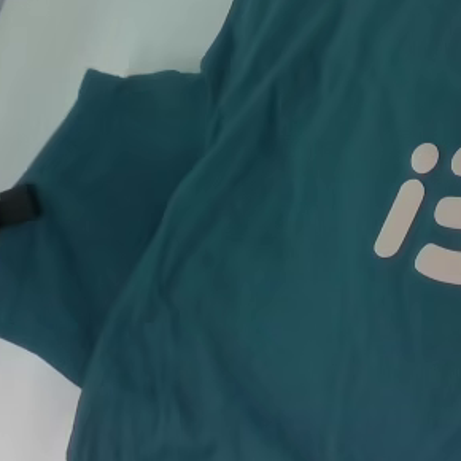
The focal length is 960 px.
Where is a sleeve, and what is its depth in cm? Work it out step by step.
Position in the image: (107, 174)
Opposite edges: (19, 343), (160, 73)
Apparent span = √((160 - 19)² + (343 - 73)²) = 305 px
True span ≈ 17.7 cm
Depth = focal length · true span / apparent span = 960 · 17.7 / 305 = 55.7 cm
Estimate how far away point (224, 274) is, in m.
0.472
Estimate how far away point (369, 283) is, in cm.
40.0
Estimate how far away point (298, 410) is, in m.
0.406
